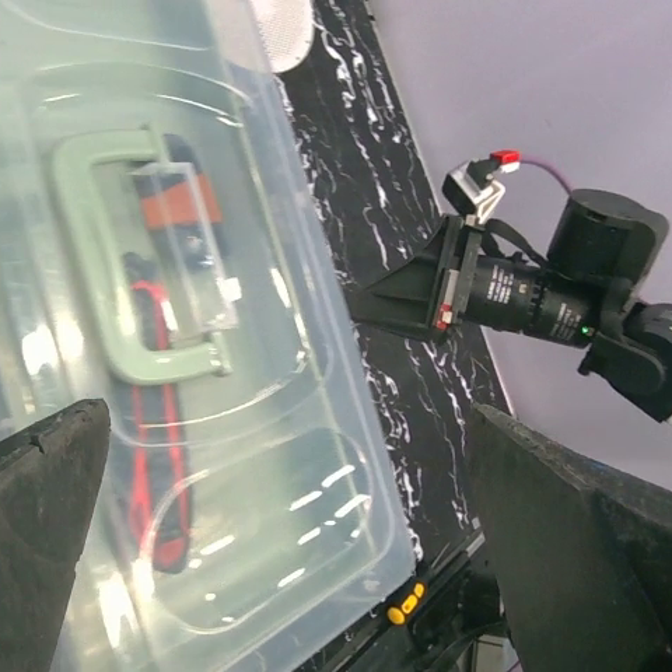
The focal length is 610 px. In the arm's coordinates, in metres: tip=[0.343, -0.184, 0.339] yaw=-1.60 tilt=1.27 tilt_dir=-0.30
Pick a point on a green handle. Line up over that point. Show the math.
Green handle: at (144, 367)
Where the gripper would land: (81, 454)
Gap right in the image ≈ 0.021 m
Gap up in the image ≈ 0.038 m
Image right, in the arm's axes = (cos(yaw), sin(yaw)) = (cos(-1.60), sin(-1.60)) = (-0.029, -1.000)
Image up, in the arm's axes = (-sin(yaw), cos(yaw)) = (1.000, -0.029)
Move = gap right × image right + gap up × image up = 0.021 × (-0.029, -1.000) + 0.038 × (1.000, -0.029) = (0.037, -0.022) m
Goal = tip + move = (0.343, -0.184) + (0.037, -0.022) = (0.380, -0.206) m
Length of the move = √(0.037² + (-0.022)²) = 0.043 m
Lined up already (within 0.02 m)? 0.043 ≥ 0.02, so no
